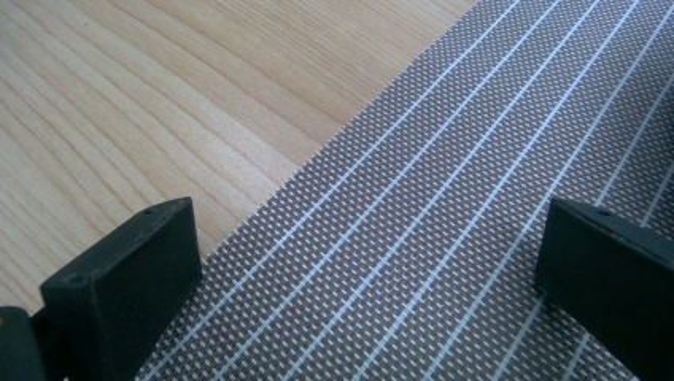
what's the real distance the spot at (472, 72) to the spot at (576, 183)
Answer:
Approx. 5.3 centimeters.
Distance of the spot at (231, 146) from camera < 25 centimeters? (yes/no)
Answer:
Yes.
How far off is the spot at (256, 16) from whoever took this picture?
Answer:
Approx. 14.4 centimeters.
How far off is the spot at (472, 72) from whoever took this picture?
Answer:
Approx. 12.9 centimeters.
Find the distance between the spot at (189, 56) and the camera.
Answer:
Approx. 13.4 centimeters.
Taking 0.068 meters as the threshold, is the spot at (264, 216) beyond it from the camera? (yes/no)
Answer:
Yes.
